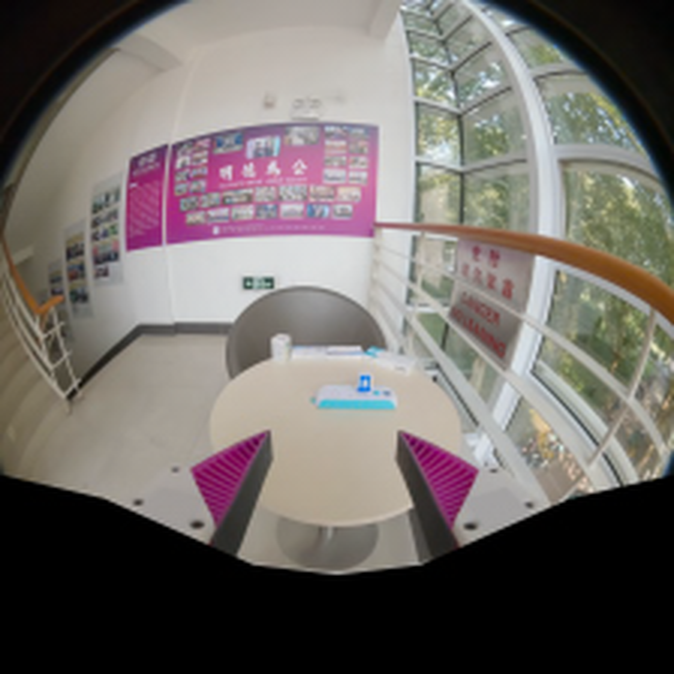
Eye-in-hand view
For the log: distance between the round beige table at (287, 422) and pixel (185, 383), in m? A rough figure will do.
around 1.8 m
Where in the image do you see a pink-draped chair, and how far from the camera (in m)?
I don't see the pink-draped chair anywhere in the frame.
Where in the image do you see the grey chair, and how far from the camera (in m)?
(293, 320), 1.4 m
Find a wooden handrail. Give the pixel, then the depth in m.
(546, 248), 0.4 m
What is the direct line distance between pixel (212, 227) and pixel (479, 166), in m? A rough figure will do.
around 2.7 m
